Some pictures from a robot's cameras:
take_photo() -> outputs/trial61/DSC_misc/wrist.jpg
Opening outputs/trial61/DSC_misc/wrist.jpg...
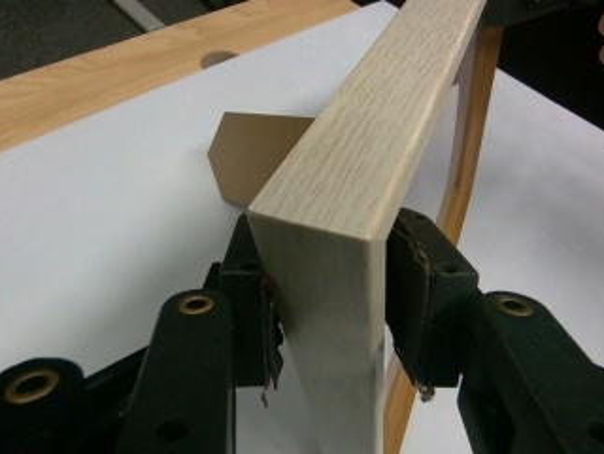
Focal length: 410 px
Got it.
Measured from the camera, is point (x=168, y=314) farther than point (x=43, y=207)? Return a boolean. False
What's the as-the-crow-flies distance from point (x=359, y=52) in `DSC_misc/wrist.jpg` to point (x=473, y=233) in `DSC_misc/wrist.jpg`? 9.7 in.
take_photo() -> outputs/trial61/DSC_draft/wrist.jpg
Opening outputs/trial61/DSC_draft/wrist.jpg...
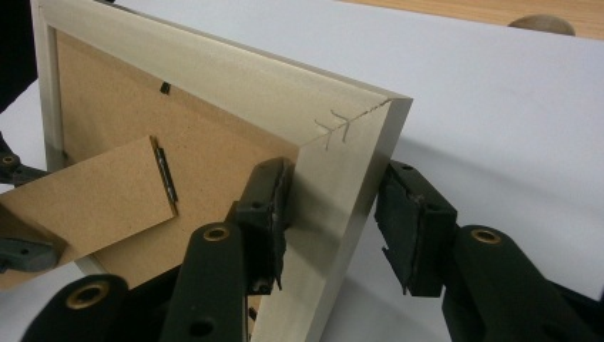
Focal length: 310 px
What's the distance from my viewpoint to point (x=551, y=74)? 8.5 in.
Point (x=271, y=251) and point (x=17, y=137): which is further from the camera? Point (x=17, y=137).
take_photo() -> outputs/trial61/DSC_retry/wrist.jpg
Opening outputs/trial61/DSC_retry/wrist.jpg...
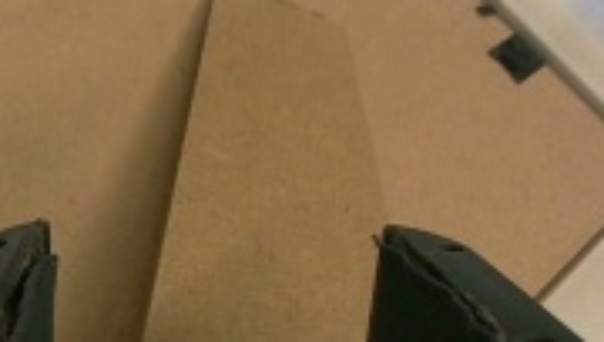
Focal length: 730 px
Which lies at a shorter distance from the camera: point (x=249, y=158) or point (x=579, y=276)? Point (x=249, y=158).
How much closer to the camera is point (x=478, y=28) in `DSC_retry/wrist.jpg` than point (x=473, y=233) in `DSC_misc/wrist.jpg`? 2.7 in.
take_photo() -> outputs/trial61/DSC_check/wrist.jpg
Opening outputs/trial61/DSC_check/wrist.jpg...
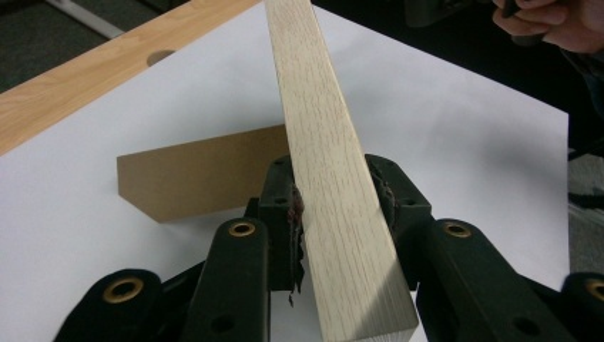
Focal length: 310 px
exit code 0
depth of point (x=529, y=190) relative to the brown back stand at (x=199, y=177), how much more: 4.2 in.
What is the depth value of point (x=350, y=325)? 2.8 in.
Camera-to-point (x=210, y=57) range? 15.8 in.
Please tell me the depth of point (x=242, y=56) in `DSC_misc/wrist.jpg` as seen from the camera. 15.8 in.
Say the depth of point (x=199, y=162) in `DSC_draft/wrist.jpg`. 6.3 in.
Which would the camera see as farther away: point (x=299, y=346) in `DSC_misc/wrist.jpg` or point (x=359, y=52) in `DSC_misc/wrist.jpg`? Point (x=359, y=52) in `DSC_misc/wrist.jpg`.
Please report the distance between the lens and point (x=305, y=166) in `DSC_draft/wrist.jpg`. 3.8 in.
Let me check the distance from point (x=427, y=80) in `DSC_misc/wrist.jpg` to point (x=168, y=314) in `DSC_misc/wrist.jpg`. 3.1 in.
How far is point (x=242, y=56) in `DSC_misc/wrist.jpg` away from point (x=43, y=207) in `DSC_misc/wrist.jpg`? 9.3 in.
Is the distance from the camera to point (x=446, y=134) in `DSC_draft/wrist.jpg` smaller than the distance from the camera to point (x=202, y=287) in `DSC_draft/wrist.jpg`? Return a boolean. False
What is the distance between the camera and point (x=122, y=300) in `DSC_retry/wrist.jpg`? 6.3 in.
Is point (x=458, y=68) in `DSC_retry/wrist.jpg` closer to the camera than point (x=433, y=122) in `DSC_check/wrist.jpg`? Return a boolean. True
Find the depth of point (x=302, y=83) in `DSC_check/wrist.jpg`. 5.3 in.
